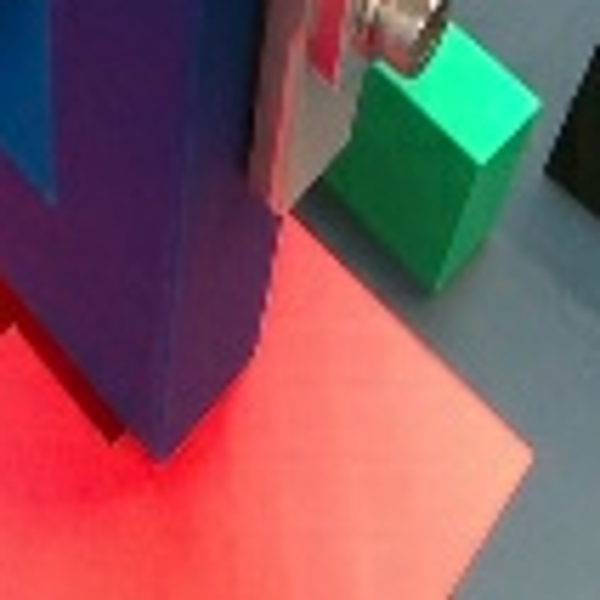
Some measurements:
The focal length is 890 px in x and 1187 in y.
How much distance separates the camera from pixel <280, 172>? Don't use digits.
Fourteen centimetres.

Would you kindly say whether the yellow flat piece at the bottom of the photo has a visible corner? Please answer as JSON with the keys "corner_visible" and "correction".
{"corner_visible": true, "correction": "The flat piece is red, not yellow."}

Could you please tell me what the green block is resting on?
The green block is resting on a grey surface.

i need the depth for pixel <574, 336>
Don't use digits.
Twenty-nine centimetres.

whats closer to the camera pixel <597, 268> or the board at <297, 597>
The board at <297, 597>.

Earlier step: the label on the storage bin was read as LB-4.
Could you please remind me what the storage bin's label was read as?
LB-4

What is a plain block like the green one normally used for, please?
Stacking or building

